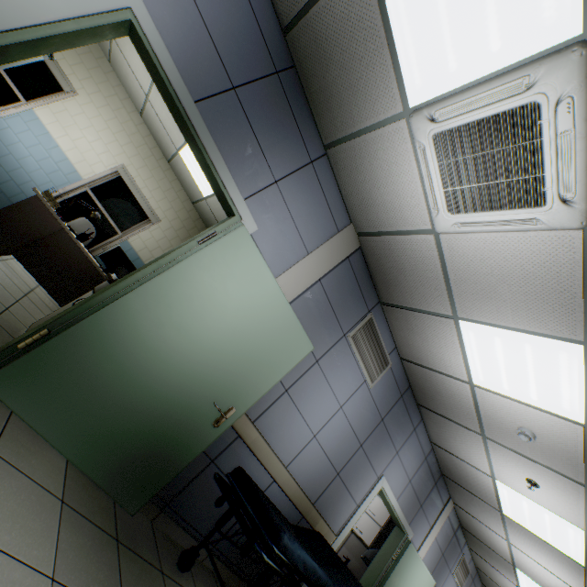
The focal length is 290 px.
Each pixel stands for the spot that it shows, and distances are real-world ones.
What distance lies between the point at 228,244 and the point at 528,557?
6.99m

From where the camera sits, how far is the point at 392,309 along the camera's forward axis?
148 inches

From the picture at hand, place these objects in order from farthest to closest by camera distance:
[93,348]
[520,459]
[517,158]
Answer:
[520,459] → [93,348] → [517,158]

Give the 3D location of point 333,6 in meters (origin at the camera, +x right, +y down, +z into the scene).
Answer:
(0.30, -2.13, 2.19)

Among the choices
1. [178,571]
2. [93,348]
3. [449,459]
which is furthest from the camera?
[449,459]

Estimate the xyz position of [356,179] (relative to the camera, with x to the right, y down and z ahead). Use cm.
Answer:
(64, -115, 297)

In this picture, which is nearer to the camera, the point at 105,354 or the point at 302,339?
the point at 105,354

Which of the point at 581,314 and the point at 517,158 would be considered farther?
the point at 581,314

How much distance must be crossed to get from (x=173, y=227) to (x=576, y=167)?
7000 mm

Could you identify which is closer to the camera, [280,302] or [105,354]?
[105,354]

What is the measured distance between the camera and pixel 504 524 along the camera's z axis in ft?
16.0

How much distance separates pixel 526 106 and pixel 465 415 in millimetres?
3617

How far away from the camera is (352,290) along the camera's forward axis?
358 cm

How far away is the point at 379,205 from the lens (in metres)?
2.95

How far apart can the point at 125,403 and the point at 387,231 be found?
2.82 m

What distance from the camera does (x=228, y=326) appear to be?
2561mm

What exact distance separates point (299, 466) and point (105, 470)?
6.92 feet

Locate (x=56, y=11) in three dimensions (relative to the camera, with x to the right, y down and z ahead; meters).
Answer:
(-1.45, -1.72, 1.79)

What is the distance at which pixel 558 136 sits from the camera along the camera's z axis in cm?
165

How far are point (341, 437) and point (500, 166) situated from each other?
3.40 meters

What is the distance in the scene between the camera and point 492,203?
6.91 ft

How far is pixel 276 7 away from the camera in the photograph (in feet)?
8.29

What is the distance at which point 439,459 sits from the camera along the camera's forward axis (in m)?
5.25
